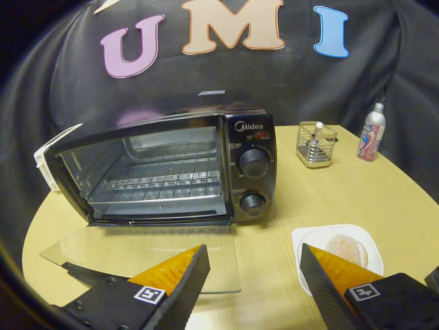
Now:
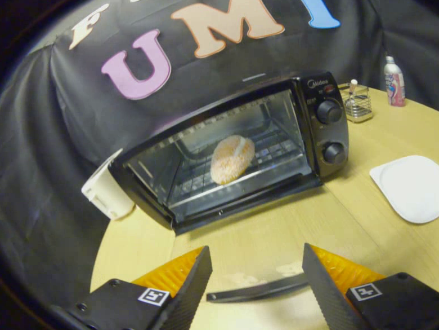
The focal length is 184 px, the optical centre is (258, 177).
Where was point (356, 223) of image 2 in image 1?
[251, 277]
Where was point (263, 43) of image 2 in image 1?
[255, 54]
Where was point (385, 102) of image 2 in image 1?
[353, 152]
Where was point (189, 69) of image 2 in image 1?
[172, 62]
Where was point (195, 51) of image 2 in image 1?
[184, 46]
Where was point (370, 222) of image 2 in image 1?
[266, 281]
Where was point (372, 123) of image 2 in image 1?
[326, 173]
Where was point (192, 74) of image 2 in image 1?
[173, 68]
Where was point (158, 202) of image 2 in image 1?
[80, 195]
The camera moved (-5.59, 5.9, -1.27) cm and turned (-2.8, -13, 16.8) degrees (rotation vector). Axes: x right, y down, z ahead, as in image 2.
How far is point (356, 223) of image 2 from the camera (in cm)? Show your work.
Match in image 1: (251, 277)
Lens distortion: too large to triangulate
Depth by eye ≈ 22.7 cm
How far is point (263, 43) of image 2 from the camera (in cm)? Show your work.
Match in image 1: (255, 54)
Lens distortion: too large to triangulate
Depth by eye ≈ 49.5 cm
